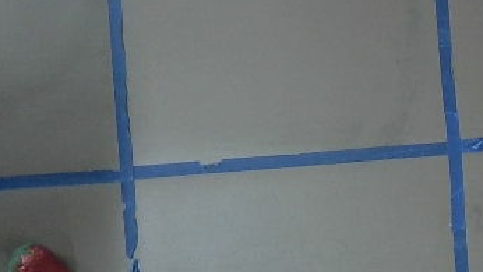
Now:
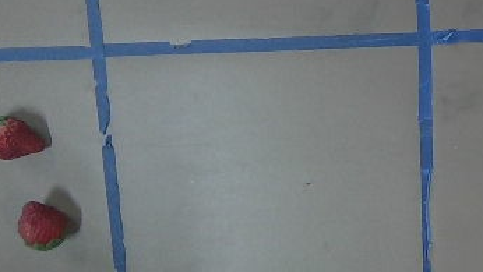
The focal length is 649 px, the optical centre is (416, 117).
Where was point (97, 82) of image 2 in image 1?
[125, 206]
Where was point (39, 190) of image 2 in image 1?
out of view
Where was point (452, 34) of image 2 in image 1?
[482, 142]
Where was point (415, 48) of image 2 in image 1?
[445, 157]
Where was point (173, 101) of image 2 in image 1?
[203, 221]
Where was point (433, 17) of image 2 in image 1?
[462, 126]
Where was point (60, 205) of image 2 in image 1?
out of view
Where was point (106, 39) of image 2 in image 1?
[136, 162]
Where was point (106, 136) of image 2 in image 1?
[133, 260]
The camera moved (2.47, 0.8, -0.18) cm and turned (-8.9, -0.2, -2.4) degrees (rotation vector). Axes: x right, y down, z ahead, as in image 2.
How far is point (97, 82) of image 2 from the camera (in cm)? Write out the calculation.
Match in image 1: (125, 206)
Lens distortion: small
Without the rotation = (125, 206) rotated by (8.9, 0.2, 2.4) degrees = (129, 93)
Parallax in x = 129 - 97 = 32 px
Pixels from centre = 129 - 416 = -287 px
Depth = (focal length * move right - pixels from centre * move ahead) / parallax = (649 * 2.47 - (-287) * (-0.18)) / 32 = (1603.03 - 51.66) / 32 = 1551.37 / 32 = 48.5 cm
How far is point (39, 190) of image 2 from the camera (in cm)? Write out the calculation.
Match in image 1: out of view, so can't triangulate
Depth: about 49.9 cm
